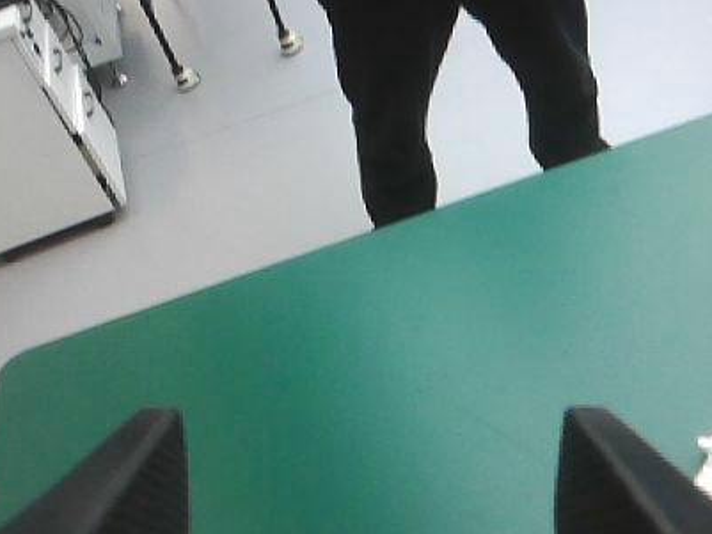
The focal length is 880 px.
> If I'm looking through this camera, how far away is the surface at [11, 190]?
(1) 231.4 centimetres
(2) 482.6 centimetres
(1)
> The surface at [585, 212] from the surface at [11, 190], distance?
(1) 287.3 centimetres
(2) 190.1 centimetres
(2)
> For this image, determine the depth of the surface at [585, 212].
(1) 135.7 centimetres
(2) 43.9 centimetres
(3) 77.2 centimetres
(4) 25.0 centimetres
(3)
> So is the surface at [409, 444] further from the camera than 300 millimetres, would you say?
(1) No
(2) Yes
(2)
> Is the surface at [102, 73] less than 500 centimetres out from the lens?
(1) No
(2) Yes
(2)
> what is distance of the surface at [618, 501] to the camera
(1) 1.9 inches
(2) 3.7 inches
(2)
